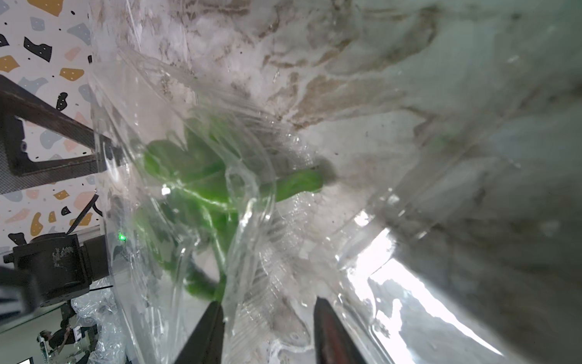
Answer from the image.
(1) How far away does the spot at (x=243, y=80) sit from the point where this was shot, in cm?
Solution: Close to 15.3 cm.
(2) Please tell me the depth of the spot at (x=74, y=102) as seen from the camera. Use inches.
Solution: Maybe 20.1 in.
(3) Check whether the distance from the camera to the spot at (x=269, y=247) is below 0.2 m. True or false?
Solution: true
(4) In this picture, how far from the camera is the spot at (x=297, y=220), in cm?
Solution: Around 14.4 cm.
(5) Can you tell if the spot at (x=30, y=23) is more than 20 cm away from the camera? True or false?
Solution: true
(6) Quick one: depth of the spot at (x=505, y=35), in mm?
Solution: 75 mm.
